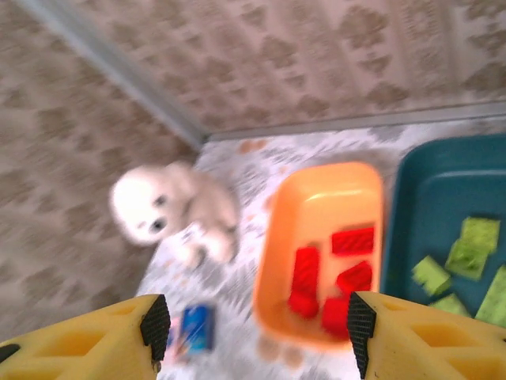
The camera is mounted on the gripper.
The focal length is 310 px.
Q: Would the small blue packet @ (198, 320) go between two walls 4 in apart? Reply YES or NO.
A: YES.
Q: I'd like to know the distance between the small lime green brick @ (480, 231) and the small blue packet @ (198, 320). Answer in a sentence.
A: Measured in 3D, the distance from the small lime green brick @ (480, 231) to the small blue packet @ (198, 320) is 16.4 in.
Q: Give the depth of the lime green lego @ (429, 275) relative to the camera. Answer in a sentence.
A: From the lens, the lime green lego @ (429, 275) is about 13.5 in away.
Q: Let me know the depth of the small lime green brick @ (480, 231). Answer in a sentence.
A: In camera coordinates, the small lime green brick @ (480, 231) has a depth of 13.6 in.
